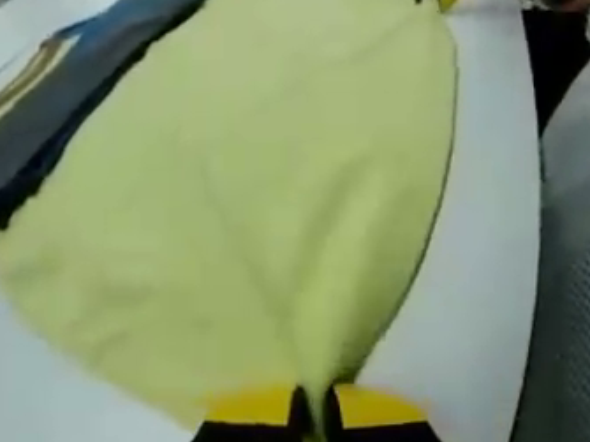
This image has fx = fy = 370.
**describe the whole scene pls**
A wrist camera looks down at a white surface with a soft yellow-green cloth spread across it, bunched up where the yellow and black gripper fingers meet it. Darker blue-grey fabric-like material sits at the upper left, and there's a dark gap and a grey textured area past the surface on the right. The image is somewhat blurry.

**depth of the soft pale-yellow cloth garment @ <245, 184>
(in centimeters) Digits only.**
17.6

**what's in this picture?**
A pale yellow-green cloth lies on a white surface, with a gripper with yellow and black fingers at its near edge.

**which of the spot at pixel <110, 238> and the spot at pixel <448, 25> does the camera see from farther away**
spot at pixel <448, 25>

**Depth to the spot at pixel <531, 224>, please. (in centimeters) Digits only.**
15.1

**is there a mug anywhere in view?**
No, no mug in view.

